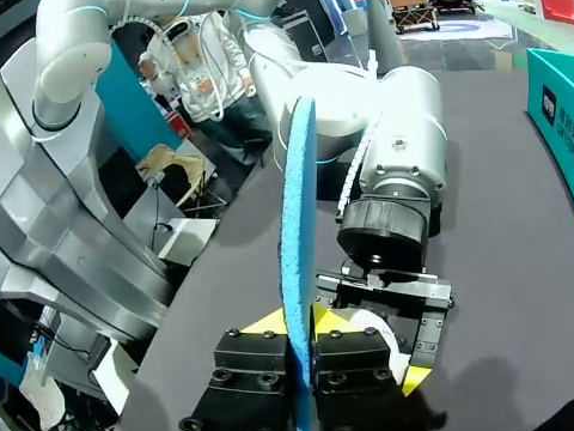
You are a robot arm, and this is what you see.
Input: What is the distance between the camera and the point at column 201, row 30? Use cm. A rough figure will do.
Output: About 97 cm.
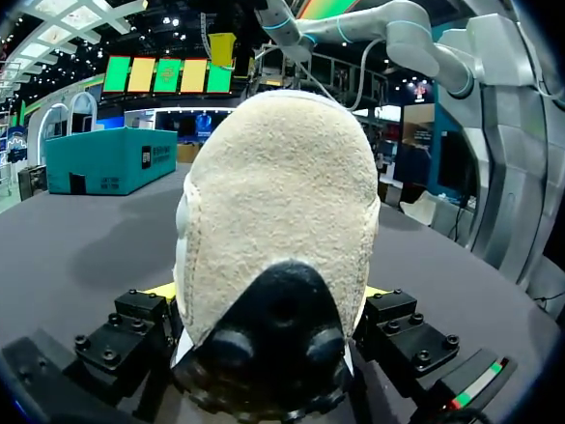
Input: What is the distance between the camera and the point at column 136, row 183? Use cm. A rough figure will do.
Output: About 37 cm.
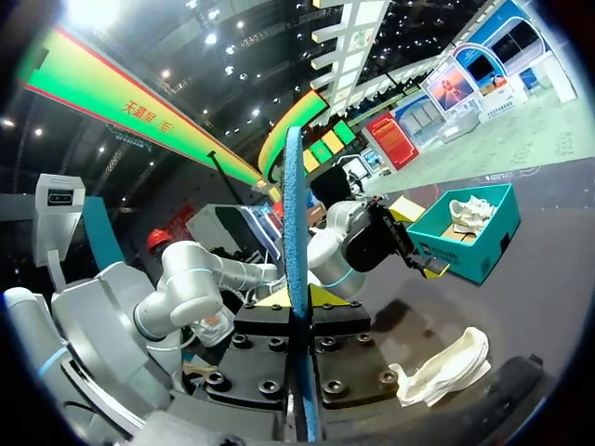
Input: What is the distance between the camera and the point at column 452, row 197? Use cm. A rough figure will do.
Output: About 67 cm.
